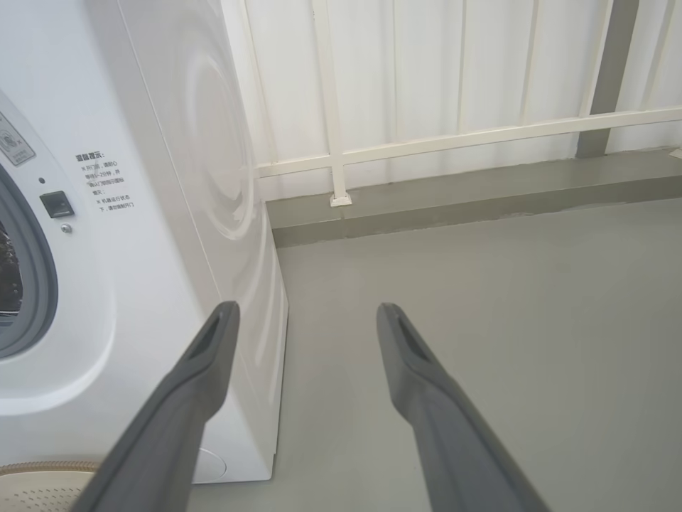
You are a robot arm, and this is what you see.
Query: The white railing at (482, 134) and pixel (420, 289): which one is nearer to the camera? Format: JSON
Result: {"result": "pixel (420, 289)"}
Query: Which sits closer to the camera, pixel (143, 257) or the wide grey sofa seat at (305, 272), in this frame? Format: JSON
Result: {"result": null}
Query: How much is the distance from pixel (350, 417) to pixel (329, 453), in cm? Format: JSON
Result: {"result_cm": 7.5}
